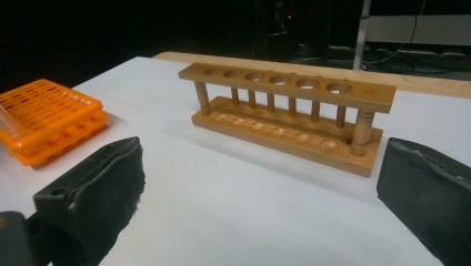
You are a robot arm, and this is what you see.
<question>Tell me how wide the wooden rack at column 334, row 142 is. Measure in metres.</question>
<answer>0.09 m.</answer>
